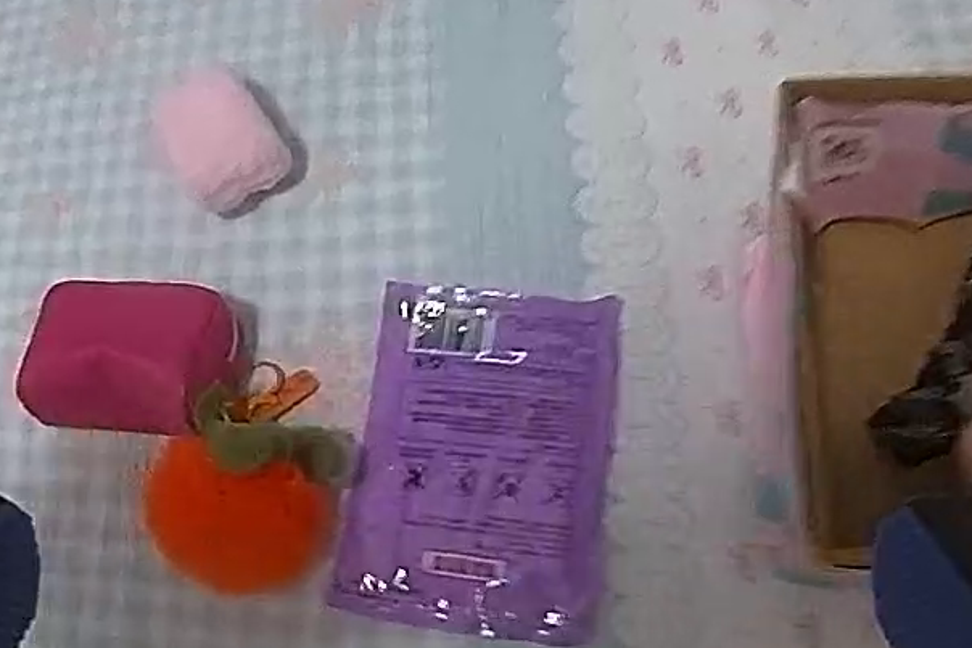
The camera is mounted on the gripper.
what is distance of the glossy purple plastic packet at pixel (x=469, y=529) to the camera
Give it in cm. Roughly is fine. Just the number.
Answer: 37
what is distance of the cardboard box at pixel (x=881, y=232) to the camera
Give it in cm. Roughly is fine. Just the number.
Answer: 39
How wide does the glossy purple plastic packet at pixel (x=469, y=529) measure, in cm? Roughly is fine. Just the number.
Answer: 10
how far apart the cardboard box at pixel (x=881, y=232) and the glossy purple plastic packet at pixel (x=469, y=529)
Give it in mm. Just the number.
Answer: 209
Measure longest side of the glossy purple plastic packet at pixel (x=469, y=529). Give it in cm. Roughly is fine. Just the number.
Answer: 14
